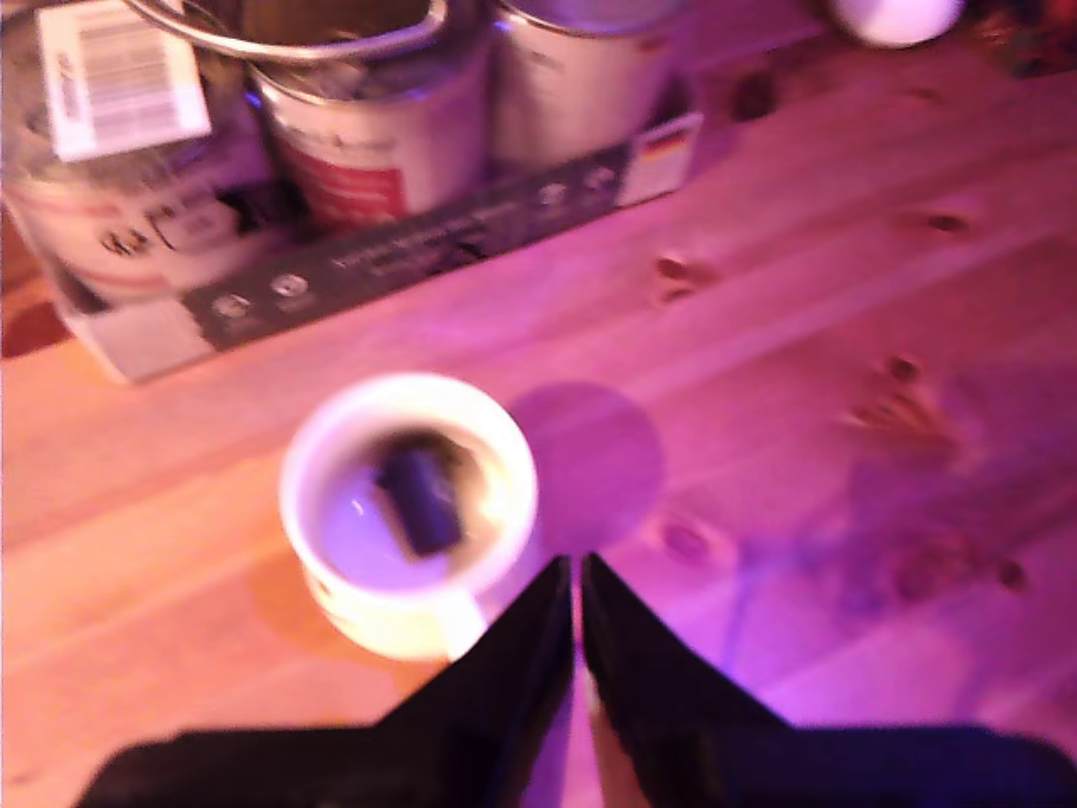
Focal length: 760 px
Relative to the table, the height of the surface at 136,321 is 4.4 centimeters.
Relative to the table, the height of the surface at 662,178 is 1.5 centimeters.
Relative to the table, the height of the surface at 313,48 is 13.2 centimeters.
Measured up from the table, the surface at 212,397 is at 0.0 centimeters.
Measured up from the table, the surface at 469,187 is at 5.0 centimeters.
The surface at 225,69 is 12.2 centimeters above the table.
